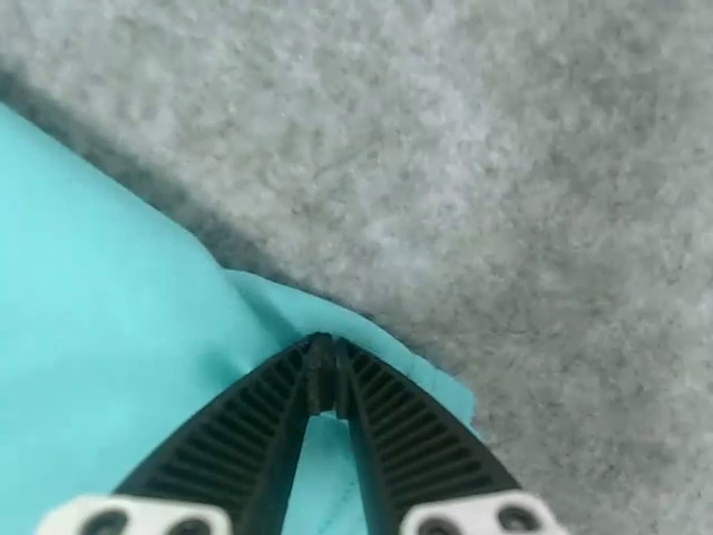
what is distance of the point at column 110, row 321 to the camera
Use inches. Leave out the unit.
4.2
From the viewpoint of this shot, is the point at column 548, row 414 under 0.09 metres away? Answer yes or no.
no
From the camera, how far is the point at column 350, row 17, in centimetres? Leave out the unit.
11.1
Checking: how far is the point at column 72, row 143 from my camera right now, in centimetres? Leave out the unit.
10.5
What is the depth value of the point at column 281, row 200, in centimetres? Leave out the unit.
11.5
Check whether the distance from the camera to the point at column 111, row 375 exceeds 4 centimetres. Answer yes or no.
yes
